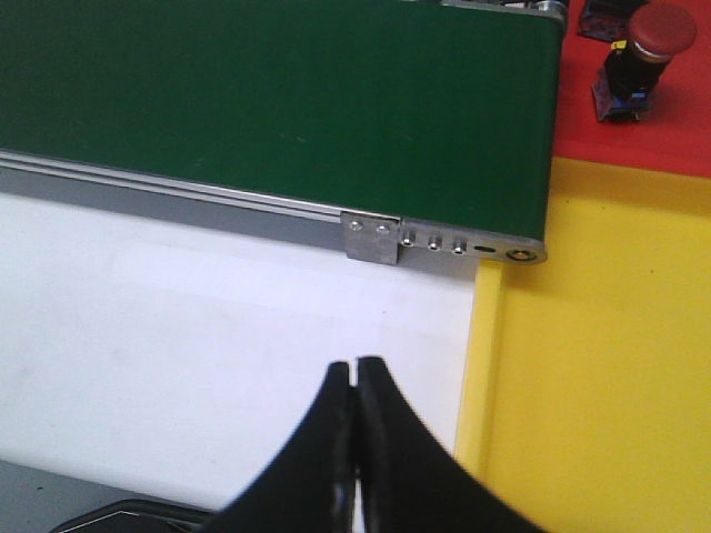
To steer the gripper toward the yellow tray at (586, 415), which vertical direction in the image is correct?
Down
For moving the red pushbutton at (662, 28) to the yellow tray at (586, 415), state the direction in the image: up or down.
Down
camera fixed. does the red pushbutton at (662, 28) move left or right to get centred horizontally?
Left
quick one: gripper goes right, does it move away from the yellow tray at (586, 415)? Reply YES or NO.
NO
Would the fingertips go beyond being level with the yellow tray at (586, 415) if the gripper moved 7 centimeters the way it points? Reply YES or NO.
NO
